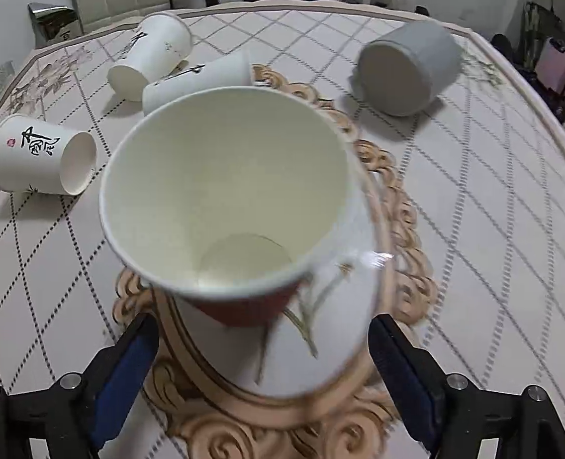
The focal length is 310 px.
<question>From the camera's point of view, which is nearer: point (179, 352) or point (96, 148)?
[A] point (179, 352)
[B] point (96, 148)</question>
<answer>A</answer>
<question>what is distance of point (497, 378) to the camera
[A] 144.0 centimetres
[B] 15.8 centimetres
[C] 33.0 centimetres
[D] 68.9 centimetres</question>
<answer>B</answer>
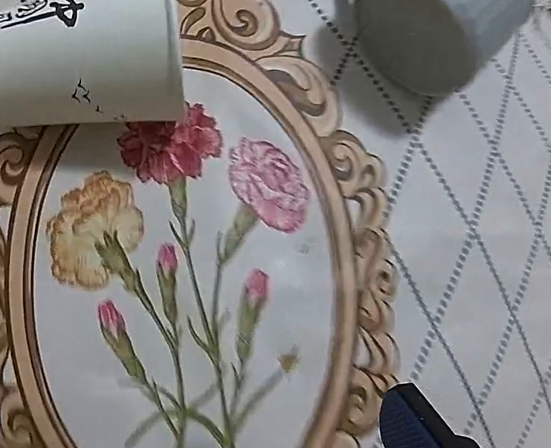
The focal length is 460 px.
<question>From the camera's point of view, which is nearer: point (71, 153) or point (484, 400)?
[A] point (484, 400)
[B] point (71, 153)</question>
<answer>B</answer>
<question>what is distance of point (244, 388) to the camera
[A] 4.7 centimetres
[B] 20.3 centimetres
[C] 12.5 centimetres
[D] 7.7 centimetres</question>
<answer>B</answer>
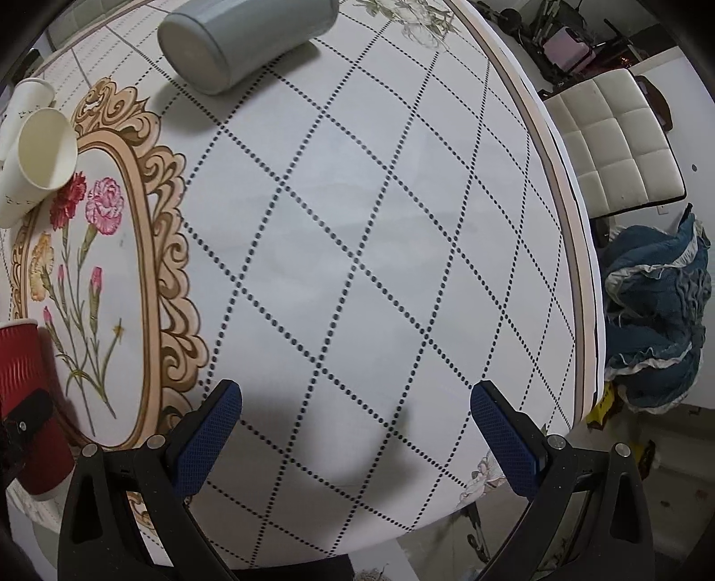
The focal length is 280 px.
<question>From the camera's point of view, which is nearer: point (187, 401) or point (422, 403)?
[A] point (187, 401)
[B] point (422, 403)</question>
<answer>A</answer>
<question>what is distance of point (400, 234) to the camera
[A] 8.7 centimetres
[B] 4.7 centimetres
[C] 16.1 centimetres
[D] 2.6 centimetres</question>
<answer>C</answer>
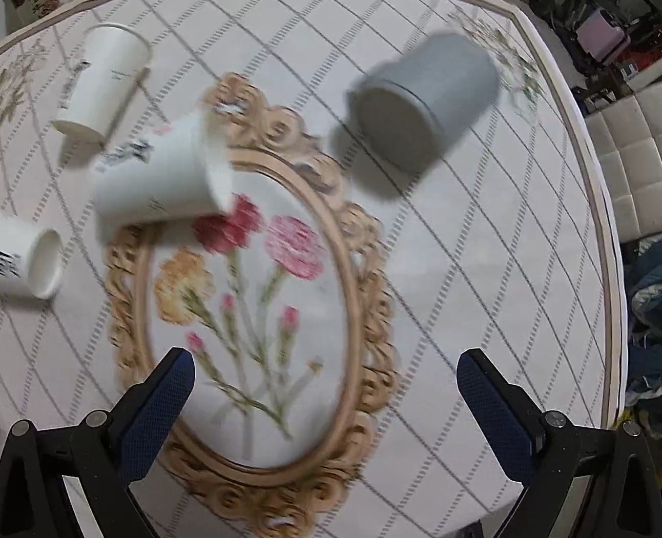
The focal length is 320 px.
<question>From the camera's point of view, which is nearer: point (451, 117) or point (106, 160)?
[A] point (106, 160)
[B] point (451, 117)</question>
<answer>A</answer>
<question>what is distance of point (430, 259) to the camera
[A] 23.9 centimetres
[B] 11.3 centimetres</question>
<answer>A</answer>
